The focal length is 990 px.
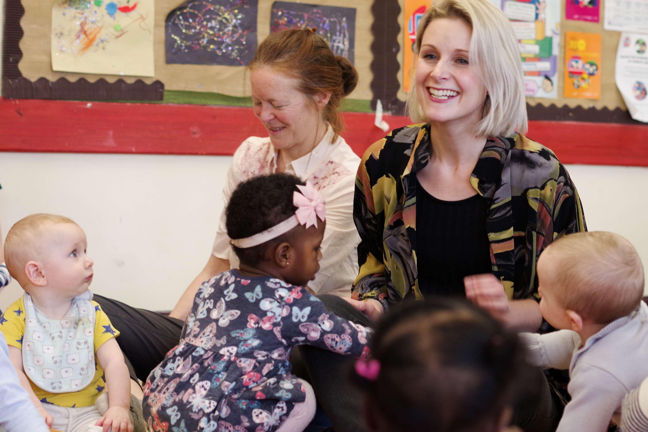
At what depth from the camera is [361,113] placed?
12.1 ft

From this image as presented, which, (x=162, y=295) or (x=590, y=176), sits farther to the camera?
(x=590, y=176)

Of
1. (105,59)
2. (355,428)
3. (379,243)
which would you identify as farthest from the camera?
(105,59)

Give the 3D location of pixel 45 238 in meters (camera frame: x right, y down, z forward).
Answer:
(-0.70, 0.06, 2.51)

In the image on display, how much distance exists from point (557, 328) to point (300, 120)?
932 millimetres

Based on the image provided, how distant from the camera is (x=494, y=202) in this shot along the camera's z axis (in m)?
2.33

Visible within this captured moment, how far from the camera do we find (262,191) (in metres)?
2.15

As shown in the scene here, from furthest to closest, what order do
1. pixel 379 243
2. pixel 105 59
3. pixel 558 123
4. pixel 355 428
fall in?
pixel 558 123 > pixel 105 59 > pixel 379 243 > pixel 355 428

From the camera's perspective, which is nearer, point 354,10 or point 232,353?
point 232,353

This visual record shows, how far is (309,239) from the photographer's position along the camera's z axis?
85.6 inches

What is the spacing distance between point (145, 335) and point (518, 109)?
1.25 meters

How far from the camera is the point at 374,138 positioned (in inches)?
146

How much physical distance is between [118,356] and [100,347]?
0.19 feet

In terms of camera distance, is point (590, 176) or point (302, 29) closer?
point (302, 29)

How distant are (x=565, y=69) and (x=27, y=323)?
2.49 meters

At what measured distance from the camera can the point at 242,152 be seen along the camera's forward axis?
2985 millimetres

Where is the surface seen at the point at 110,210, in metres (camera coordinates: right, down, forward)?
(-0.72, -0.02, 3.37)

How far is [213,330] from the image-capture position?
2177 millimetres

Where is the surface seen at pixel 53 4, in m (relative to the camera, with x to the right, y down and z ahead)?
(-0.88, -0.69, 3.25)

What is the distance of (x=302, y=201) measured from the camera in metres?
2.14

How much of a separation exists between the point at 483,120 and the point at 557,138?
1.70 meters

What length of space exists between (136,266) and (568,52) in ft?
6.41

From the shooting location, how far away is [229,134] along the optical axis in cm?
349
